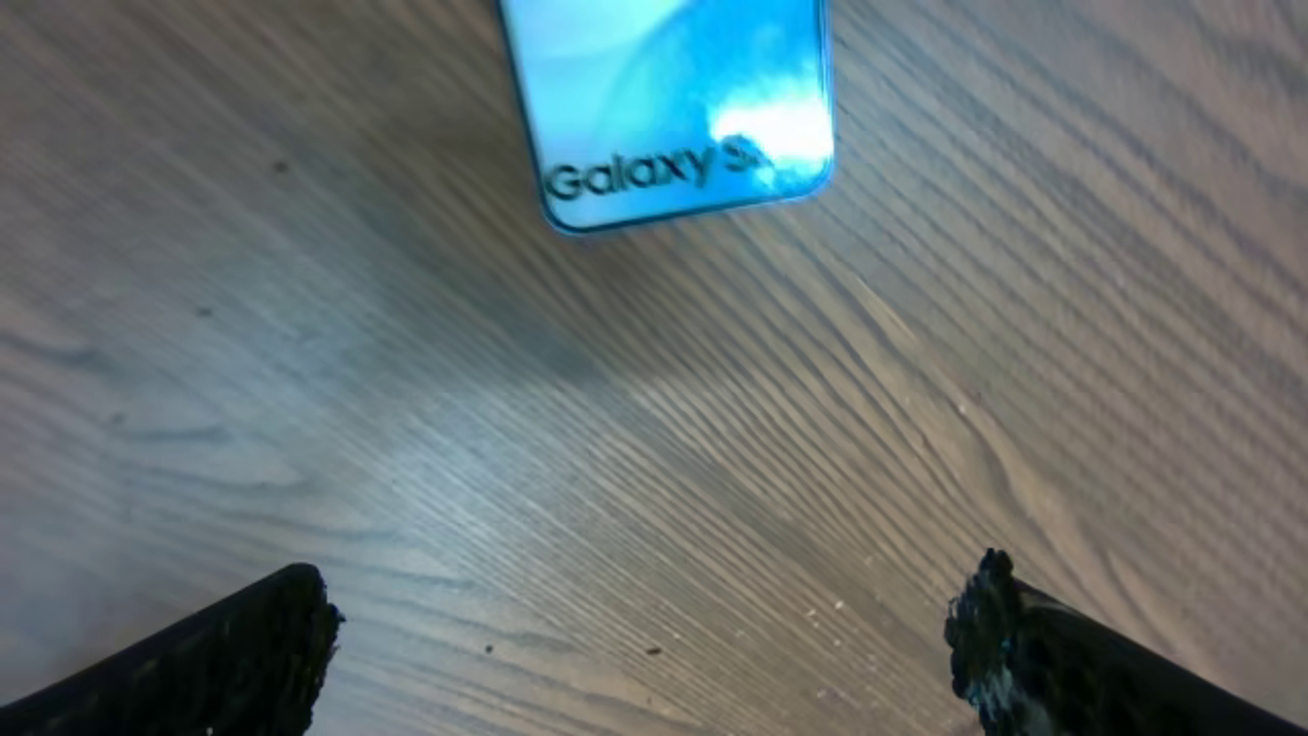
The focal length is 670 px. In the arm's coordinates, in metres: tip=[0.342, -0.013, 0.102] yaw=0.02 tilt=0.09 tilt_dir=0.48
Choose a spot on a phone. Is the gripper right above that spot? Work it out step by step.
Phone: at (675, 88)
Going straight down, the gripper lands at: (624, 331)
Error right in the image ≈ 0.013 m
Error up in the image ≈ 0.067 m
Image right, in the arm's axes = (cos(yaw), sin(yaw)) = (cos(0.02), sin(0.02)) = (1.000, 0.020)
Image up, in the arm's axes = (-sin(yaw), cos(yaw)) = (-0.020, 1.000)
Move = error right · image right + error up · image up = 0.013 · (1.000, 0.020) + 0.067 · (-0.020, 1.000) = (0.012, 0.067) m
New position = tip + move = (0.342, -0.013) + (0.012, 0.067) = (0.354, 0.054) m
Length of the move = √(0.012² + 0.067²) = 0.068 m
Lined up (within 0.02 m)? 0.068 ≥ 0.02, so no
